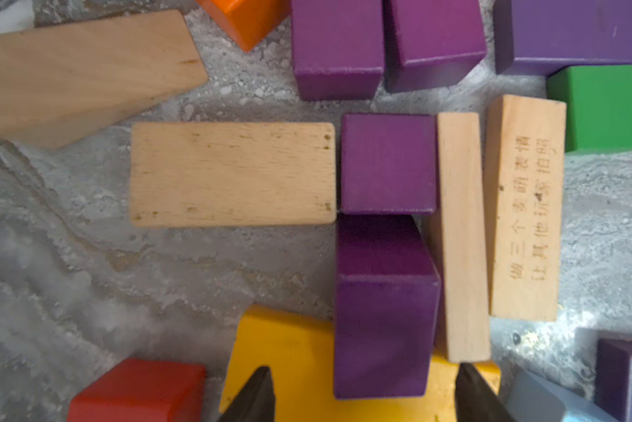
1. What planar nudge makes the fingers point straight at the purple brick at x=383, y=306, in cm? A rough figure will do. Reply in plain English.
Slide 0 centimetres to the right and 1 centimetre up.
